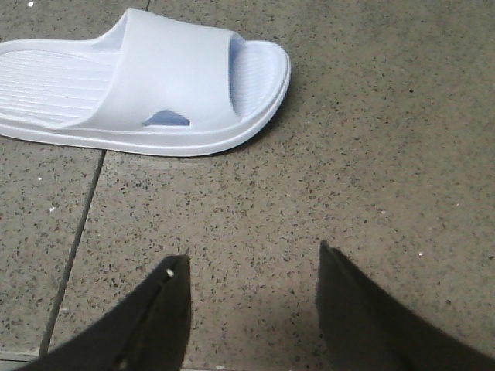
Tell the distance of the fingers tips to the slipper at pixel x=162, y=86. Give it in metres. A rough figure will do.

0.17 m in a straight line.

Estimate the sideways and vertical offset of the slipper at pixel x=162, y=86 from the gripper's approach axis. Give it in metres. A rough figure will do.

You'd move 0.06 m to the left and 0.04 m up.

